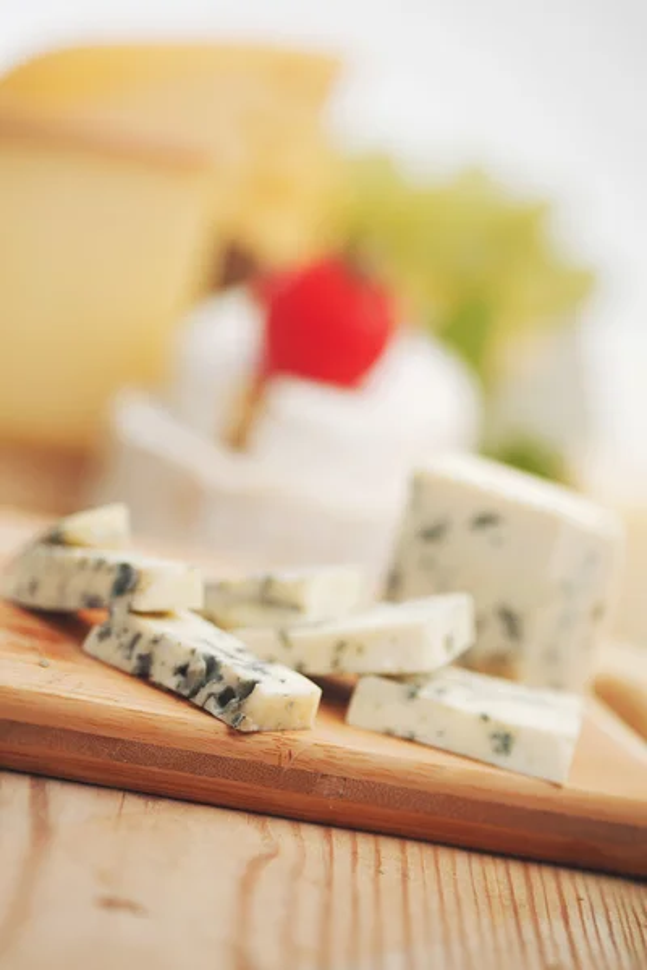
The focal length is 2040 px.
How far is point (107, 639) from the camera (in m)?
0.405
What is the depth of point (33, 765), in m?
0.386
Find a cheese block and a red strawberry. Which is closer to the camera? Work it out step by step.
Cheese block: pixel (207, 670), depth ≈ 39.3 cm
Red strawberry: pixel (325, 322), depth ≈ 59.9 cm
Depths: 39.3 < 59.9
Closer: cheese block
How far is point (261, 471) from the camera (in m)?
0.581
